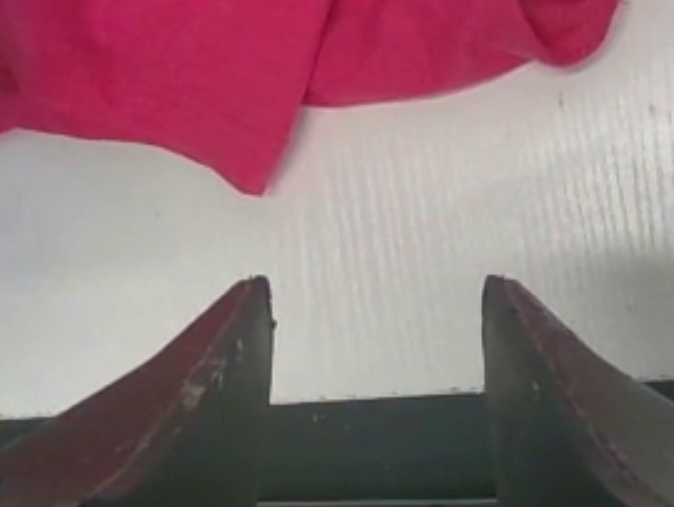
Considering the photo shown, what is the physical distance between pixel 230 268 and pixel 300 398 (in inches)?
2.10

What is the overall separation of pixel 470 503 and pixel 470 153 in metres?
0.12

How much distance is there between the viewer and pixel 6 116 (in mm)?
380

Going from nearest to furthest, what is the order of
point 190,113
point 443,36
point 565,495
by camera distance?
point 565,495, point 443,36, point 190,113

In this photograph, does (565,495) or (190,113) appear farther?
(190,113)

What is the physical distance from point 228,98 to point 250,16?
0.03m

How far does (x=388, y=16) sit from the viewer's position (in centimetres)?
31.8

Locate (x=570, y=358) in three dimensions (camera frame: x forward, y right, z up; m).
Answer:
(0.109, 0.026, -0.012)

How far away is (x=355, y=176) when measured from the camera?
0.34 metres

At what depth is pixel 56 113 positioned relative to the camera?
0.37m

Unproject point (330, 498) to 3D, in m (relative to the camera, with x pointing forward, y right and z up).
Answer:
(0.341, -0.002, -0.084)

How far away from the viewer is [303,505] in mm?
342

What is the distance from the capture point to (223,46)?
0.34 metres

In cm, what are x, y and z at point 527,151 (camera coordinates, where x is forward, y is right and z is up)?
(31.8, 6.3, 3.4)

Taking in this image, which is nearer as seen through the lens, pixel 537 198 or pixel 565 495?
pixel 565 495

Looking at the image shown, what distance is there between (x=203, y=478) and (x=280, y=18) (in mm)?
242

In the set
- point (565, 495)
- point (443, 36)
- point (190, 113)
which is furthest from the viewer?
point (190, 113)

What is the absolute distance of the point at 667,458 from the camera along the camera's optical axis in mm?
80

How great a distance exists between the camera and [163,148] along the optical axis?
14.14 inches

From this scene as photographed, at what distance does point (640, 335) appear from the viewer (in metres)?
0.30

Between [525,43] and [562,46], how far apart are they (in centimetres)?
1.2

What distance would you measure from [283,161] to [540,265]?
0.10m
